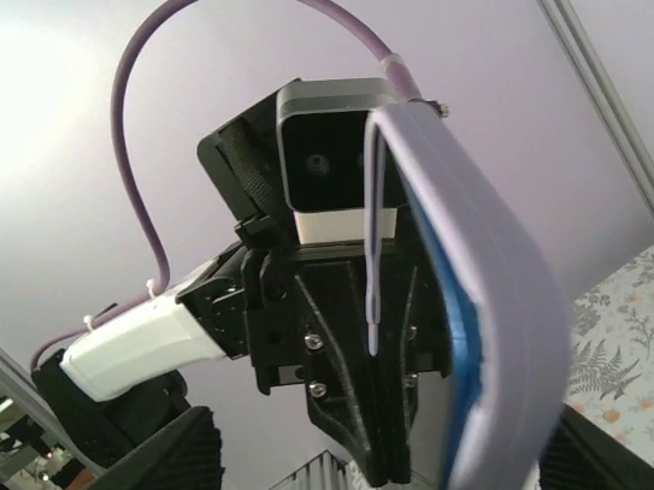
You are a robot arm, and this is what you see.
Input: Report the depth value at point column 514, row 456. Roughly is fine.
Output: 2 inches
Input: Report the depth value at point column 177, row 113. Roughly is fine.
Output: 31 inches
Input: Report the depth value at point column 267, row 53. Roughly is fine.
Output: 30 inches
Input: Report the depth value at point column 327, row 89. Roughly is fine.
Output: 7 inches
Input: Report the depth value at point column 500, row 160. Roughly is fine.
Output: 32 inches
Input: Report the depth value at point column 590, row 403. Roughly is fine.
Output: 25 inches
